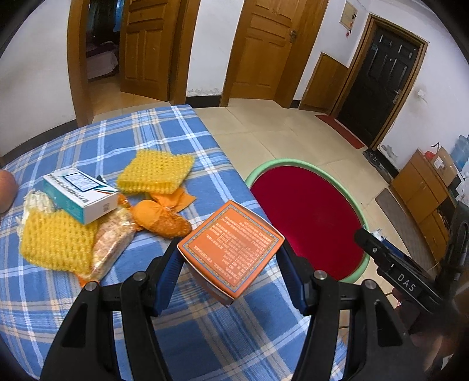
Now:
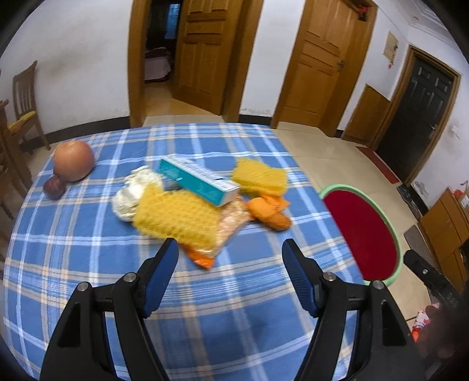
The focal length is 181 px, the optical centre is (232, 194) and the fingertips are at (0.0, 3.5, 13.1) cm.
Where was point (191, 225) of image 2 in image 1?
[59, 253]
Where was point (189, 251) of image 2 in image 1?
[76, 276]
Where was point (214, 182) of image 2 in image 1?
[78, 196]
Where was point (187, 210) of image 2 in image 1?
[58, 235]
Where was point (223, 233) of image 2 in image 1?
[100, 253]
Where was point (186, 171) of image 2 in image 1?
[57, 188]
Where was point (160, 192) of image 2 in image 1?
[41, 217]
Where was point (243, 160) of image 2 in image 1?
[142, 153]
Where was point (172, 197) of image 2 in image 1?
[49, 220]
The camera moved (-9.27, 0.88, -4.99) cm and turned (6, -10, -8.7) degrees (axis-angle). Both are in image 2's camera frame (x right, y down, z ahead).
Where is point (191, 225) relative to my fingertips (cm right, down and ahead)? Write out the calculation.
Match in image 1: (59, 253)
Lens distortion: too large to triangulate
Estimated depth ~ 15.8 cm
Right of the camera ~ -3.7 cm
Down from the camera ~ 2.9 cm
From the fingertips = (right, down, depth) - fingertips = (-3.7, 2.9, 15.8) - (0.0, 3.5, 13.1) = (-3.7, -0.6, 2.7) cm
Between the fingers? no
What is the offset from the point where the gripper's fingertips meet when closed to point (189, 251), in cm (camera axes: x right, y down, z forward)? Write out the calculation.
Match in image 1: (76, 276)
Lens distortion: too large to triangulate
Estimated depth ~ 17.5 cm
Right of the camera ~ -4.4 cm
Down from the camera ~ 5.9 cm
From the fingertips = (right, down, depth) - fingertips = (-4.4, 5.9, 17.5) - (0.0, 3.5, 13.1) = (-4.4, 2.4, 4.4) cm
Between the fingers? no
